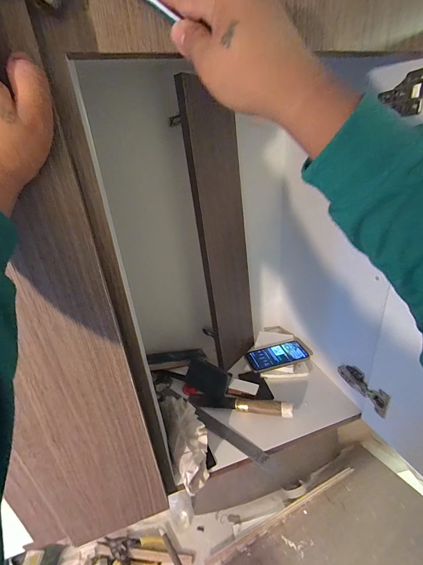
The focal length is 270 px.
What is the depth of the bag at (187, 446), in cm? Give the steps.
Opposite edges: (172, 396), (193, 495)
True size: about 20.5 cm
Apparent size = sqrt((193 - 172)^2 + (495 - 396)^2) = 101 px
Depth = focal length * true size / apparent size = 270 * 20.5 / 101 = 54.8 cm
